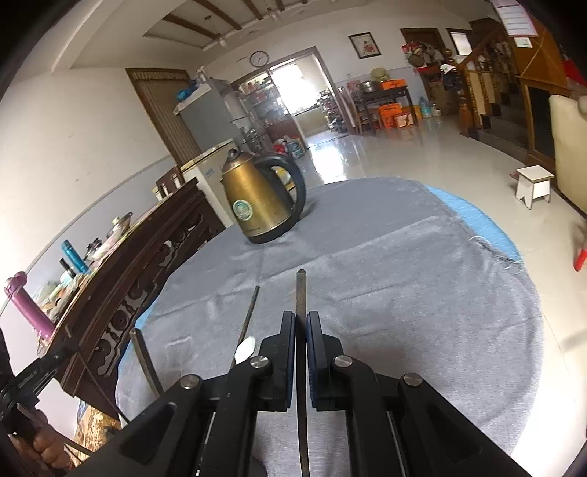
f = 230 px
Operator: Which is the closer of the two, point (215, 143) or point (141, 371)?
Robot: point (141, 371)
Operator: How distant is point (347, 86) from point (385, 196) in cm?
Robot: 424.8
Operator: If I drew a straight line from point (382, 289) to point (361, 287), how long would it be in cm?
Robot: 3.2
Operator: How far back from the lens is point (382, 289) in cm?
Robot: 30.3
